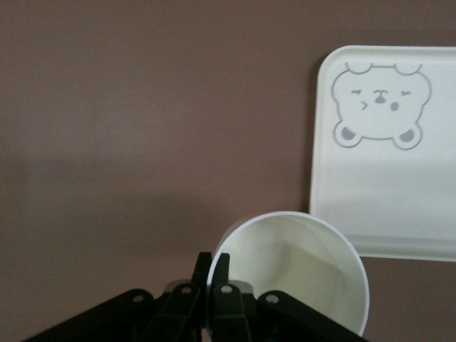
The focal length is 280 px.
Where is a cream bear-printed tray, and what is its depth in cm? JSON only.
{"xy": [383, 167], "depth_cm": 29.9}
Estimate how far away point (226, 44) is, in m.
0.30
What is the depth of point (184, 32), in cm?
30.2
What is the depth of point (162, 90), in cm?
30.9
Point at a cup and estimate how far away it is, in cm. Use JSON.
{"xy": [288, 252], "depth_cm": 19.7}
